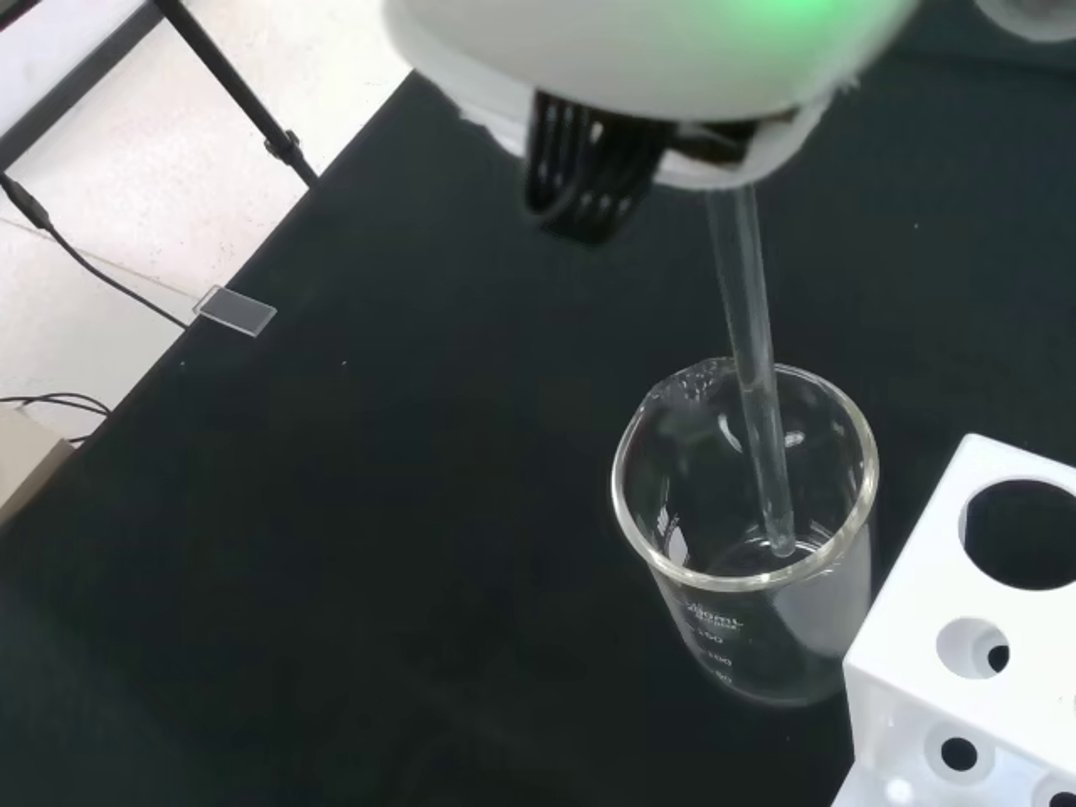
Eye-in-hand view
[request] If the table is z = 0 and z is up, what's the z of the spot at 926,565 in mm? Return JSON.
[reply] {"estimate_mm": 88}
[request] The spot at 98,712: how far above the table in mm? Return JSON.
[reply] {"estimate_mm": 0}
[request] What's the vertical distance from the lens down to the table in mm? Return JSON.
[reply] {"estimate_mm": 326}
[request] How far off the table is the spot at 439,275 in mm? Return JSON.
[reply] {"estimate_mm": 0}
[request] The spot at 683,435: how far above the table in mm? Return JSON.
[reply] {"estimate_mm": 82}
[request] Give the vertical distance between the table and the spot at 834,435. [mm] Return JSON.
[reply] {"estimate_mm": 88}
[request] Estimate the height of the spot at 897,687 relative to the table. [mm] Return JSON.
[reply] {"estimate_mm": 87}
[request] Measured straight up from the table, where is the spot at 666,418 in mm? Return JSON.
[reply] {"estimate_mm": 90}
